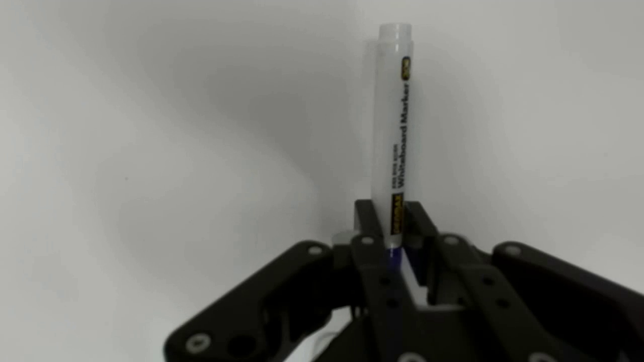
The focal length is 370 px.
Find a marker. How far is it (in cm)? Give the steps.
Pixel: (394, 48)
Edges: (373, 143), (407, 145)
Size in pixels = sqrt((407 - 373)^2 + (145 - 143)^2) = 34 px
True size: about 1.4 cm
Depth = focal length * true size / size in pixels = 370 * 1.4 / 34 = 15.2 cm
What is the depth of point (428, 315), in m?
0.094
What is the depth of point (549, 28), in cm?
17.4
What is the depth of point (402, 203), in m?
0.161
